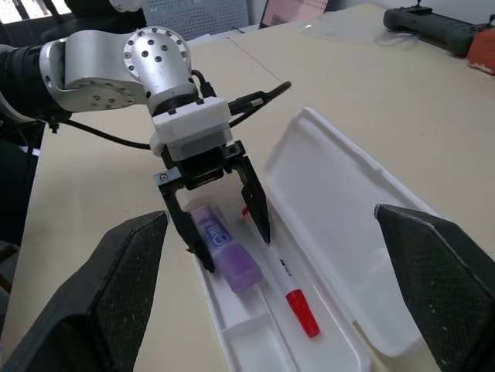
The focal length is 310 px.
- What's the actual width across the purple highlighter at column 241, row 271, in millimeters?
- roughly 24 mm
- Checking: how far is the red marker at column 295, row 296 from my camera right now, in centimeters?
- The red marker at column 295, row 296 sits about 24 cm away.
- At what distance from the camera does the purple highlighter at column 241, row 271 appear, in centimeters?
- 24 cm from the camera.
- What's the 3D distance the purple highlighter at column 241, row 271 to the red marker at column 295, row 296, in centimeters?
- Somewhere around 5 cm.
